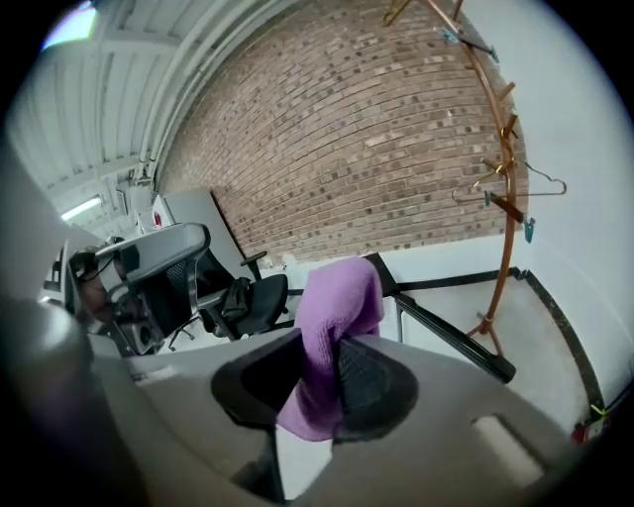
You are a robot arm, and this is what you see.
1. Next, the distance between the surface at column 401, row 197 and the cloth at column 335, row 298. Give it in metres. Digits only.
0.969
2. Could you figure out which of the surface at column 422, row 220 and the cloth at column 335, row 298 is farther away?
surface at column 422, row 220
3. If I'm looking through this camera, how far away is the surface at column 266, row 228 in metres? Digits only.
1.359
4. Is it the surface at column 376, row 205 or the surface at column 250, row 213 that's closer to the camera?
surface at column 376, row 205
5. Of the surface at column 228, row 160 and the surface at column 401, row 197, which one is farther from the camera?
surface at column 228, row 160
